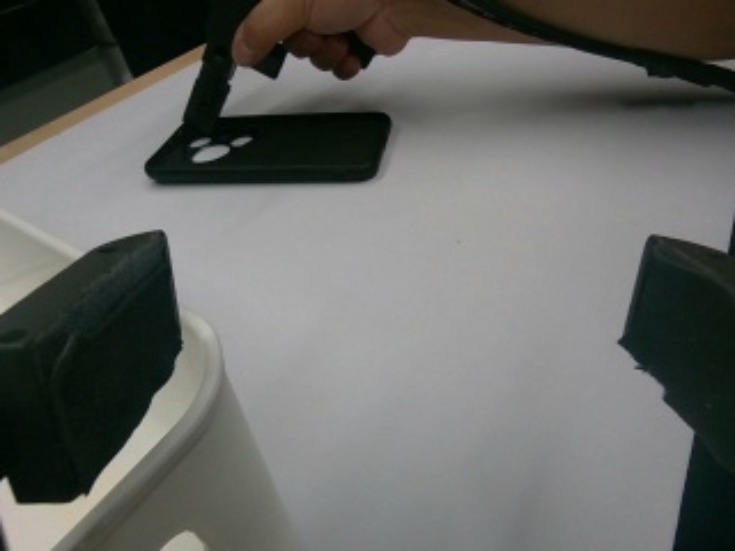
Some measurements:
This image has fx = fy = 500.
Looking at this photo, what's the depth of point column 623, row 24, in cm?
Roughly 30.3 cm.
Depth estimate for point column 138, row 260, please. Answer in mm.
It's about 83 mm away.
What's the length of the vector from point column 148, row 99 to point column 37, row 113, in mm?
Best guess: 1438 mm.
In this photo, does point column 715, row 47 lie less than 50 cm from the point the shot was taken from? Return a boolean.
True
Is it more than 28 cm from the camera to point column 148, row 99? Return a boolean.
True
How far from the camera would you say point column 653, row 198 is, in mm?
It's about 269 mm away.
